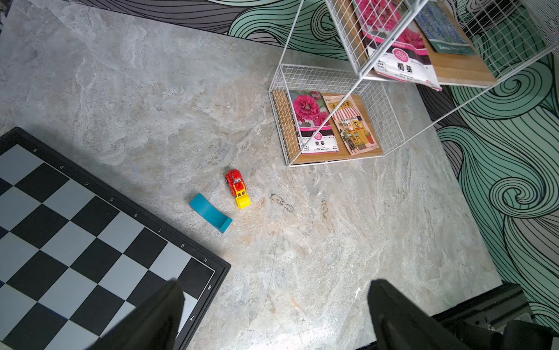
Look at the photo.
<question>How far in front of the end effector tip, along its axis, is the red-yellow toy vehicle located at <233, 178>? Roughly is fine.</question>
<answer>27 cm</answer>
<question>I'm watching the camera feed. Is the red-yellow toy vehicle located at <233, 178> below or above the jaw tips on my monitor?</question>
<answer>above</answer>
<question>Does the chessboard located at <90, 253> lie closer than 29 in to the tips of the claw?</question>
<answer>yes</answer>
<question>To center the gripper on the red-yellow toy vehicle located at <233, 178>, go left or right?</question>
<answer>left</answer>
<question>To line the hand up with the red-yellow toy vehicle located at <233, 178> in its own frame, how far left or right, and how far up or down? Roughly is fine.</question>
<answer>left 8 cm, then down 8 cm</answer>
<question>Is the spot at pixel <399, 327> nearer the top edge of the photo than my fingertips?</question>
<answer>no</answer>
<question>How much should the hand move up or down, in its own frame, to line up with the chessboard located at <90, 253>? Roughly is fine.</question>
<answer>down 11 cm</answer>
